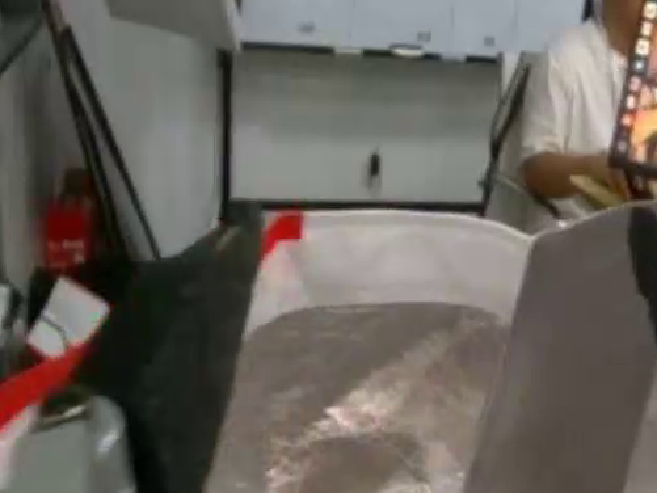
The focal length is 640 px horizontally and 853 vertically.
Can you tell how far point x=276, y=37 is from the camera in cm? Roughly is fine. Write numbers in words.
Two hundred sixty-seven centimetres.
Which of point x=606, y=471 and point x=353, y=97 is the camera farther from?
Point x=353, y=97.
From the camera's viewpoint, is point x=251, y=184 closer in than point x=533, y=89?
No.
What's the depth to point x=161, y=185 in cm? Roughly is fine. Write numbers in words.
Two hundred ninety-two centimetres.
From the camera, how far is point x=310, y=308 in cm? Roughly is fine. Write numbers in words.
Twenty-five centimetres.
